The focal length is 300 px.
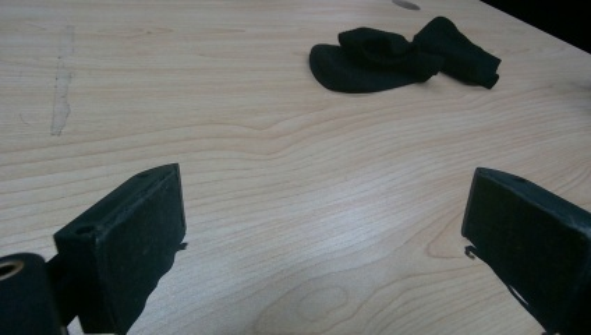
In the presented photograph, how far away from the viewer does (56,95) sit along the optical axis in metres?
0.199

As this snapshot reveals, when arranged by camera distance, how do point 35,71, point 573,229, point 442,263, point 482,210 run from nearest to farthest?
point 573,229, point 482,210, point 442,263, point 35,71

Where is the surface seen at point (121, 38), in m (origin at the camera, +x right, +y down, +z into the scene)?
(-0.154, -0.115, 0.266)

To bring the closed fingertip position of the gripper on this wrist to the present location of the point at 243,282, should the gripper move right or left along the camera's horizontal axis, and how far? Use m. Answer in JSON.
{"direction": "left", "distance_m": 0.033}

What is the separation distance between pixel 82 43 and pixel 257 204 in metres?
0.215

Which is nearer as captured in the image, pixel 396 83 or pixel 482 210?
pixel 482 210

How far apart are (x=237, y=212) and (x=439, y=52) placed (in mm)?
290

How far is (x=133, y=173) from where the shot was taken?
0.166 m

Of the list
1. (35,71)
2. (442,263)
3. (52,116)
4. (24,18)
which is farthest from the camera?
(24,18)

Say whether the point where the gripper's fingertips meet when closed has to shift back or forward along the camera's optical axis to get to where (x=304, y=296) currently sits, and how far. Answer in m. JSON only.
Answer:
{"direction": "forward", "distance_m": 0.021}

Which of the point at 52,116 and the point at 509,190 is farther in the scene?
the point at 52,116

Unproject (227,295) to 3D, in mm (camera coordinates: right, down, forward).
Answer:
(-29, 54, 129)

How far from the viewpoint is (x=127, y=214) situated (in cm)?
6.5

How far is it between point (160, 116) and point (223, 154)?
5.5 centimetres

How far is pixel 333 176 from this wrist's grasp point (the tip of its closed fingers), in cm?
7.8

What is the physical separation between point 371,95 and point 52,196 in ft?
0.783

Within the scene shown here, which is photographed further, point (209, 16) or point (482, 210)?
point (209, 16)

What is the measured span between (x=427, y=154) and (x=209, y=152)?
15.5 cm

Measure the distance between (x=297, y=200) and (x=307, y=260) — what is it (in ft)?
0.121

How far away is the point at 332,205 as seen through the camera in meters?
0.174

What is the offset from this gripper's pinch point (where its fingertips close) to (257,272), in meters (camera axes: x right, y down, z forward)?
(-0.027, 0.041, 0.025)

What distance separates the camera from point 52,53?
0.232 m

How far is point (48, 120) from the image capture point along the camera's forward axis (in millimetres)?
182

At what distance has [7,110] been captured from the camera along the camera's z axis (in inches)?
7.15

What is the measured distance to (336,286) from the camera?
0.140m

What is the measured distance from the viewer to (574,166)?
0.814 ft

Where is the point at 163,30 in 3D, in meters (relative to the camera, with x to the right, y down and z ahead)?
(-0.128, -0.134, 0.292)
